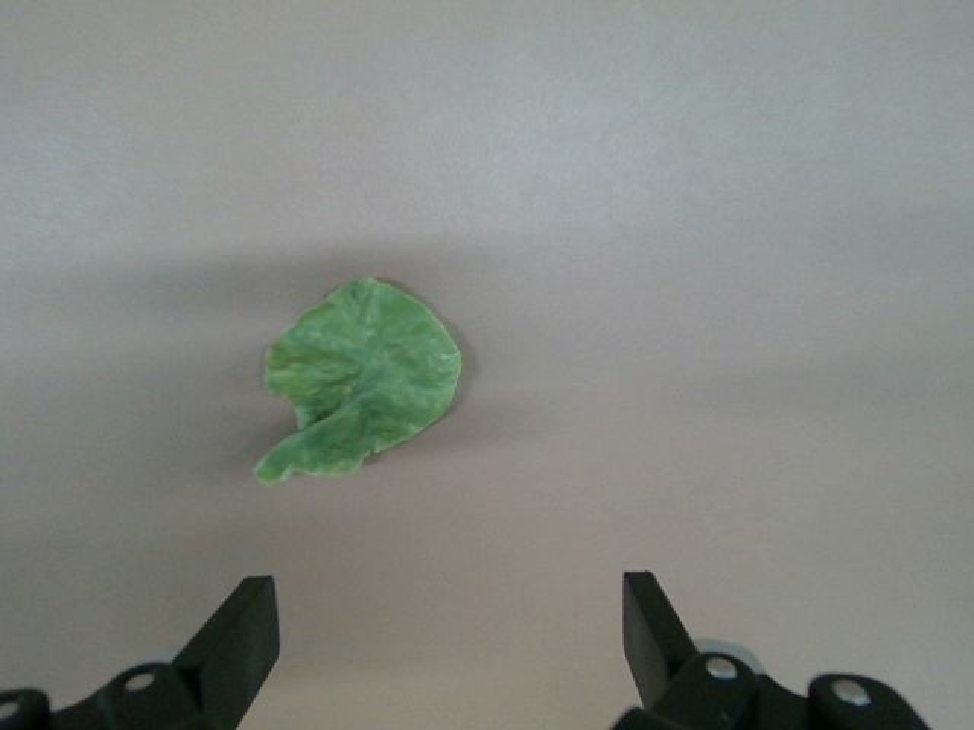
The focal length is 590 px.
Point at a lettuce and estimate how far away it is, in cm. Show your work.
Location: (364, 377)
Edge pixels: (297, 319), (383, 449)
Size in pixels = √((383 - 297)² + (449 - 319)²) = 156 px
Physical size ≈ 9.7 cm
Distance = focal length · physical size / size in pixels = 590 · 9.7 / 156 = 36.7 cm
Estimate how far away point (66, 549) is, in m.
0.387
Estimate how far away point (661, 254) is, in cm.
35.9
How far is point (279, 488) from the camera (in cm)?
38.5
